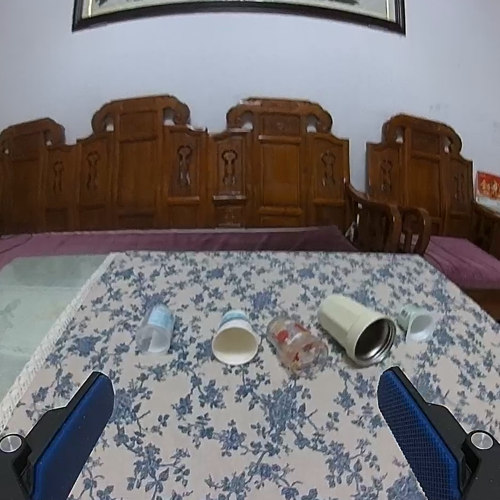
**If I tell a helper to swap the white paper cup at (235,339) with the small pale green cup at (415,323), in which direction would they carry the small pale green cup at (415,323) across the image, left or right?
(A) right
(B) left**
(B) left

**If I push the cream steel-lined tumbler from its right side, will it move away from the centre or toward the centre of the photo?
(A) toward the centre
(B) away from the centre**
(A) toward the centre

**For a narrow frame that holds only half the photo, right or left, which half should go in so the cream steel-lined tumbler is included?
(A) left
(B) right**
(B) right

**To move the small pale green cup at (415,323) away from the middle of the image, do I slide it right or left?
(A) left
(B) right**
(B) right

